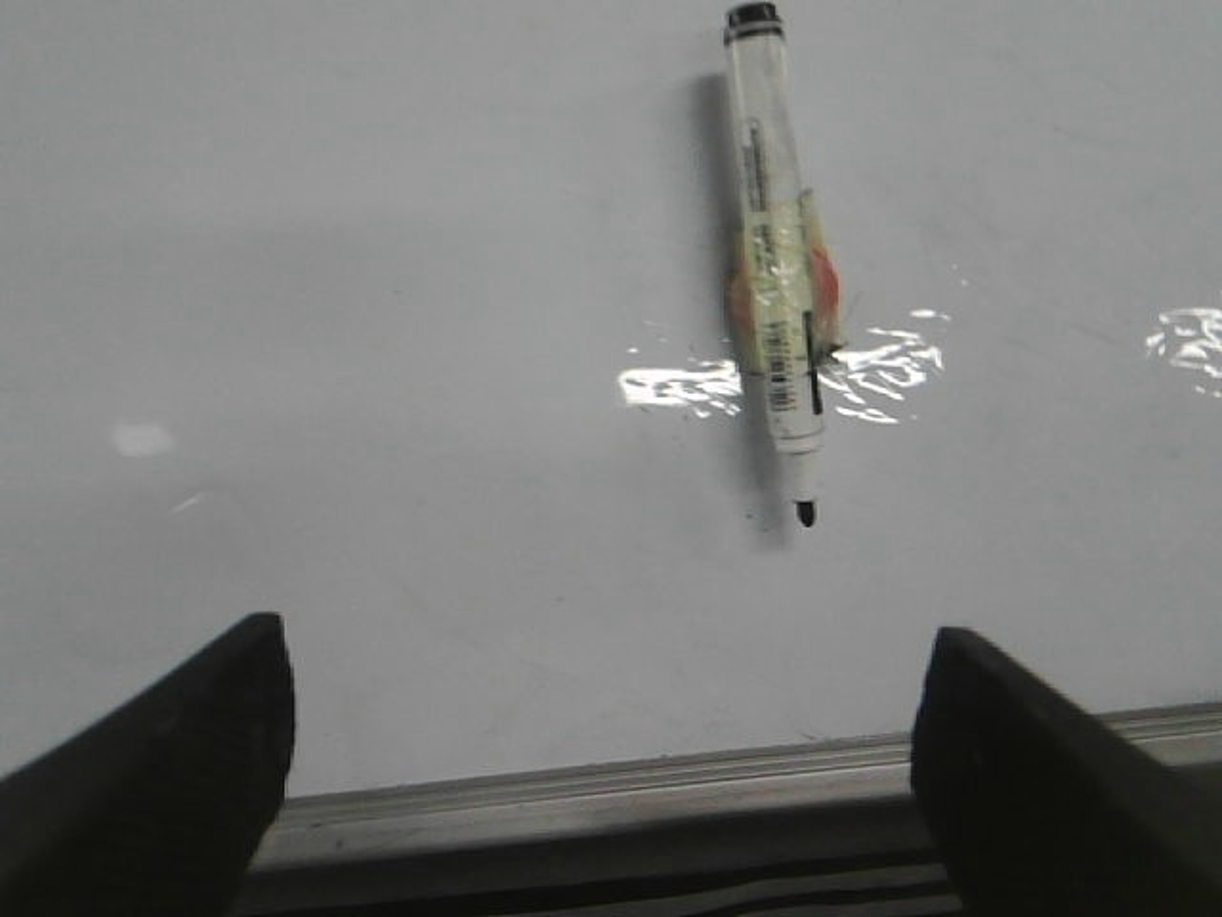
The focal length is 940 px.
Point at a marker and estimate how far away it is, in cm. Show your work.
Position in the image: (778, 218)
Opposite edges: (744, 268), (813, 261)
Span in the image = √((813 - 744)² + (268 - 261)²) = 69 px
Actual span ≈ 1.8 cm
Distance from the camera = focal length × actual span / span in the image = 940 × 1.8 / 69 = 24.5 cm
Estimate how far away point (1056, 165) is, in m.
0.267
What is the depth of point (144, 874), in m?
0.080
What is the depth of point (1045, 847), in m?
0.089
